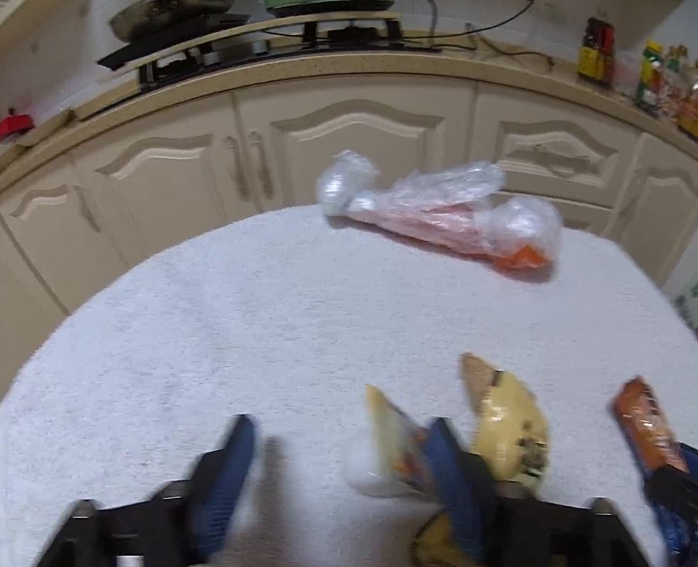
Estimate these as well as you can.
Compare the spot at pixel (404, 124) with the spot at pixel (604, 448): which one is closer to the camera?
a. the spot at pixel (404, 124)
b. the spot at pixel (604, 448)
b. the spot at pixel (604, 448)

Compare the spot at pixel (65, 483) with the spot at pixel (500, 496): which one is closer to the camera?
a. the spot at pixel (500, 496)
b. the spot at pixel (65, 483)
a. the spot at pixel (500, 496)

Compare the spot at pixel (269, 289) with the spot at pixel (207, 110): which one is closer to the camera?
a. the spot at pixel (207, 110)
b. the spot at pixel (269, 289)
b. the spot at pixel (269, 289)

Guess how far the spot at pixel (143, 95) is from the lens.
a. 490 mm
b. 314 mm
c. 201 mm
a. 490 mm

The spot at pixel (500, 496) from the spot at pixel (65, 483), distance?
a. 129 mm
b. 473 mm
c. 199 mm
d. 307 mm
c. 199 mm

